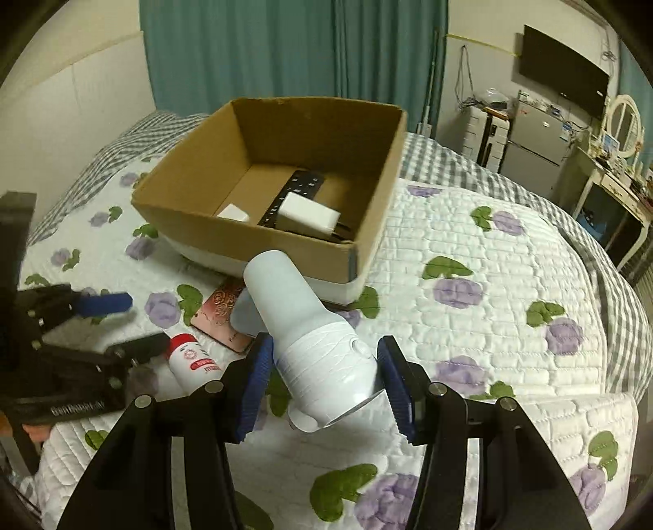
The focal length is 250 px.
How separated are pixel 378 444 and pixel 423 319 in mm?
107

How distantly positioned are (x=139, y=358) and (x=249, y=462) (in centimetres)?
10.2

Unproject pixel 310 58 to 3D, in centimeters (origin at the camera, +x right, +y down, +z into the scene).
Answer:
(-12.1, -160.8, 135.2)

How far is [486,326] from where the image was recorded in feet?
0.574

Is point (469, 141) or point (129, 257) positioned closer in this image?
point (129, 257)

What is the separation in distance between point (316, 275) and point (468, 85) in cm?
201.0

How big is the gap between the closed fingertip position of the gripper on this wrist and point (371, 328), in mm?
77

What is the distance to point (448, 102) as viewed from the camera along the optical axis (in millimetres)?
1414

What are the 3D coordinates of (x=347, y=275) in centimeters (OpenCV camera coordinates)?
(1.2, 0.1, 15.4)

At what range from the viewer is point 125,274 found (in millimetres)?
236

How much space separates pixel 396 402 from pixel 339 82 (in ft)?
7.684

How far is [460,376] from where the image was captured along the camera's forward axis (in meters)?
0.153

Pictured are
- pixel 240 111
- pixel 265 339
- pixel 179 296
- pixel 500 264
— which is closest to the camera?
pixel 265 339

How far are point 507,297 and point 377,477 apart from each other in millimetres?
185

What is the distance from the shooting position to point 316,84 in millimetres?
1566

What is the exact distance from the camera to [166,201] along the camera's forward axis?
0.219m

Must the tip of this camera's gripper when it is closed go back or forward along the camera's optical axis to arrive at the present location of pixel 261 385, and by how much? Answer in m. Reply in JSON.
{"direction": "back", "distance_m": 0.040}

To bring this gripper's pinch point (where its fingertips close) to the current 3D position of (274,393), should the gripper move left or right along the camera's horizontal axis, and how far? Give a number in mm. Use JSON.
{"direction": "left", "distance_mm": 39}

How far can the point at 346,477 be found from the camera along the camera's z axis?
11.4 cm

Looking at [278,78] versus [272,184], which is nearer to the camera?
[272,184]

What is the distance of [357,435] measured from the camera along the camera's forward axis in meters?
0.133

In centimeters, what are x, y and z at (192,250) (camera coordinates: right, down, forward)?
(-12.3, -2.2, 20.5)

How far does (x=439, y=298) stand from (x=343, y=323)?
131 millimetres

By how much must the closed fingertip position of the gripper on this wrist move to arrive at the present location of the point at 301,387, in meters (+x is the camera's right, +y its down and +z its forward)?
(-0.012, 0.010, -0.033)

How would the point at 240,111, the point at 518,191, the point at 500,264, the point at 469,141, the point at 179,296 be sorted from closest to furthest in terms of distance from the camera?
the point at 500,264
the point at 179,296
the point at 240,111
the point at 518,191
the point at 469,141

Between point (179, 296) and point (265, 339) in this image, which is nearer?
point (265, 339)

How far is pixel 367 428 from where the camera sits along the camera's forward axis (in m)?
0.136
